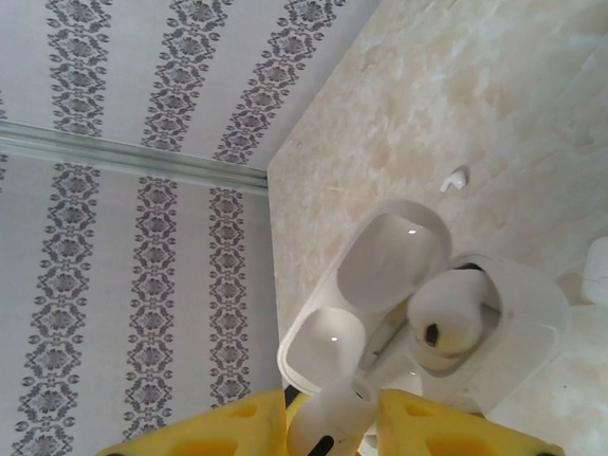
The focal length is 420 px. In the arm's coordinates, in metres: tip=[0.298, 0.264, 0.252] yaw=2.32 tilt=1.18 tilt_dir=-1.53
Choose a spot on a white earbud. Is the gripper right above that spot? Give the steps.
White earbud: pixel (328, 426)
Going straight down, the gripper lands at: (332, 410)
Offset right in the picture ≈ 0.002 m
Offset up in the picture ≈ -0.003 m
Picture right, in the arm's axes = (cos(yaw), sin(yaw)) = (cos(2.32), sin(2.32)) = (-0.681, 0.732)
Picture up, in the arm's axes = (-sin(yaw), cos(yaw)) = (-0.732, -0.681)
Move = offset right × picture right + offset up × picture up = 0.002 × (-0.681, 0.732) + (-0.003) × (-0.732, -0.681) = (0.001, 0.004) m
Goal = tip + move = (0.298, 0.264) + (0.001, 0.004) = (0.299, 0.268) m
Length of the move = √(0.001² + 0.004²) = 0.004 m
Lined up (within 0.02 m)? 0.004 < 0.02, so yes
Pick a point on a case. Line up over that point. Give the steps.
Case: pixel (520, 313)
Going straight down, the gripper lands at: (332, 410)
Offset right in the picture ≈ 0.034 m
Offset up in the picture ≈ 0.020 m
Picture right, in the arm's axes = (cos(yaw), sin(yaw)) = (cos(2.32), sin(2.32)) = (-0.681, 0.732)
Picture up, in the arm's axes = (-sin(yaw), cos(yaw)) = (-0.732, -0.681)
Move = offset right × picture right + offset up × picture up = 0.034 × (-0.681, 0.732) + 0.020 × (-0.732, -0.681) = (-0.038, 0.011) m
Goal = tip + move = (0.298, 0.264) + (-0.038, 0.011) = (0.260, 0.275) m
Length of the move = √((-0.038)² + 0.011²) = 0.040 m
Lined up to begin with (within 0.02 m)? 0.040 ≥ 0.02, so no
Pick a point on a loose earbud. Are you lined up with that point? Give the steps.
Loose earbud: pixel (454, 180)
Going straight down, the gripper lands at: (332, 410)
Offset right in the picture ≈ -0.180 m, after correcting for the viewing angle (in raw pixels, the point is right of the landing spot)
Offset up in the picture ≈ 0.157 m
Picture right, in the arm's axes = (cos(yaw), sin(yaw)) = (cos(2.32), sin(2.32)) = (-0.681, 0.732)
Picture up, in the arm's axes = (-sin(yaw), cos(yaw)) = (-0.732, -0.681)
Move = offset right × picture right + offset up × picture up = -0.180 × (-0.681, 0.732) + 0.157 × (-0.732, -0.681) = (0.008, -0.239) m
Goal = tip + move = (0.298, 0.264) + (0.008, -0.239) = (0.306, 0.025) m
Length of the move = √(0.008² + (-0.239)²) = 0.239 m
Lined up (within 0.02 m)? 0.239 ≥ 0.02, so no
